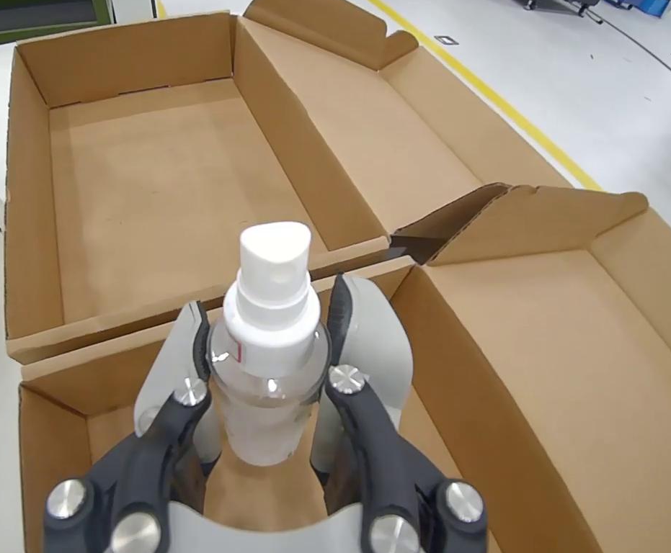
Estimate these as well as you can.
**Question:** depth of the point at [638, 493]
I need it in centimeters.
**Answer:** 16.7 centimeters.

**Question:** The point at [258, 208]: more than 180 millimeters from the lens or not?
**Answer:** Yes.

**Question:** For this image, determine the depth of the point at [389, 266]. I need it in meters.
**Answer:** 0.198 meters.

